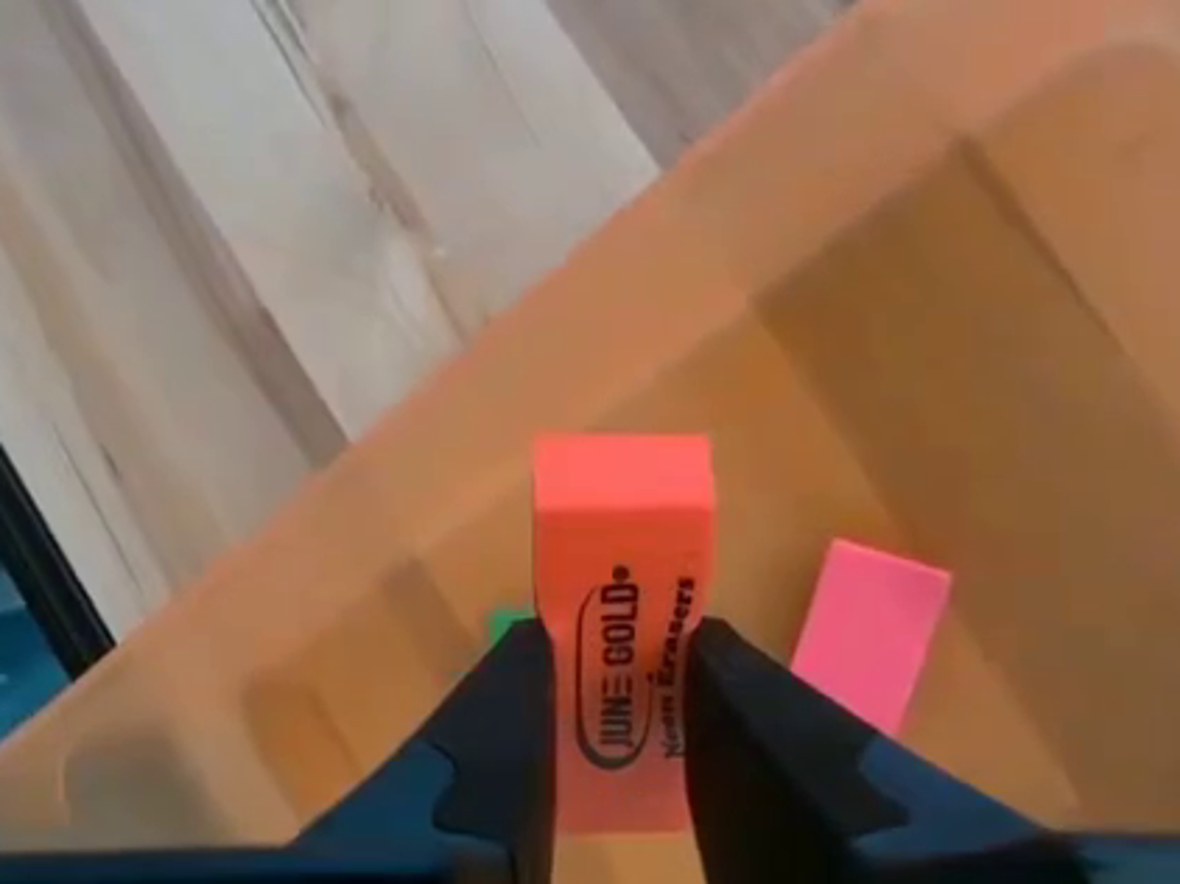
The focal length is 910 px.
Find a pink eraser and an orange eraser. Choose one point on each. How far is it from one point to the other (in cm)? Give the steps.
Pink eraser: at (868, 636), depth ≈ 15.8 cm
Orange eraser: at (624, 622), depth ≈ 9.3 cm
Difference in the image plane ≈ 4.9 cm
Depth difference = 15.8 - 9.3 = 6.5 cm
Straight-line distance = √(difference in the image plane² + depth difference²) = √(4.9² + 6.5²) = 8.1 cm
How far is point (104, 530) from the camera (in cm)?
23.3
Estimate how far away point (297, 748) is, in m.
0.220
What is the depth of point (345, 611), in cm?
20.9
